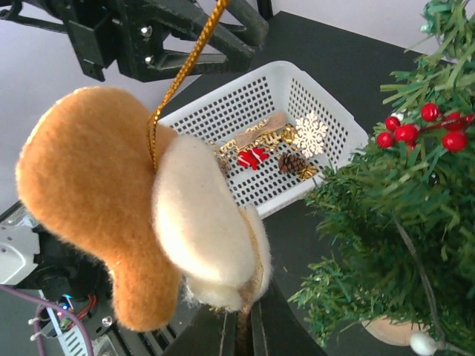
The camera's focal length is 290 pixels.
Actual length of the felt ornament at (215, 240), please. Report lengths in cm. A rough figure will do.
5

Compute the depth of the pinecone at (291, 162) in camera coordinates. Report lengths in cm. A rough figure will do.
51

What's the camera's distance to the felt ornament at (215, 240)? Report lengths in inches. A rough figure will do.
3

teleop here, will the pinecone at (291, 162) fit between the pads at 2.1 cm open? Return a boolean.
false

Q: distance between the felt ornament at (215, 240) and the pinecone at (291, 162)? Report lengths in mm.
449

